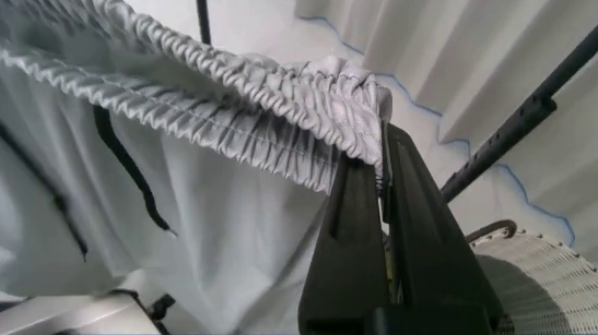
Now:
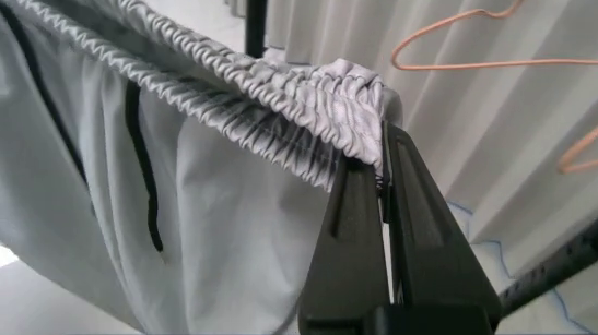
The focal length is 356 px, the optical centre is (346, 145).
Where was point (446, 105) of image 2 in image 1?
[410, 7]
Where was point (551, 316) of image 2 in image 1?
[512, 200]
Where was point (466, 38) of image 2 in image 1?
out of view
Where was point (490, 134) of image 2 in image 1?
[455, 34]
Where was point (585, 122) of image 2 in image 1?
[546, 9]
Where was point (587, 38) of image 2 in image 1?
out of view
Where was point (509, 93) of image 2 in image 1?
out of view
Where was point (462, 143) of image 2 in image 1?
[429, 47]
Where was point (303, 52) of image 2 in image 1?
out of view
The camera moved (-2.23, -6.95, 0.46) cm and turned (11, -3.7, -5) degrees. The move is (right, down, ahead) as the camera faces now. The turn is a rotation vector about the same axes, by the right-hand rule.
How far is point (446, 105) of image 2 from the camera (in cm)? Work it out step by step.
Same point in image 1: (410, 7)
Lens distortion: small
With the camera's turn undone = (410, 7) rotated by (-11, 3.7, 5) degrees = (439, 86)
Disparity in y = 86 - 105 = -19 px
Pixels from centre = 86 - 145 = -59 px
Depth = (focal length * move down - pixels from centre * move ahead) / disparity = (356 * (-6.95) - (-59) * 0.46) / (-19) = (-2474.2 - (-27.14)) / (-19) = -2447.06 / (-19) = 128.8 cm
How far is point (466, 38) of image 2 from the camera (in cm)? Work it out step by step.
Same point in image 1: out of view, so can't triangulate
Depth ~ 110.7 cm
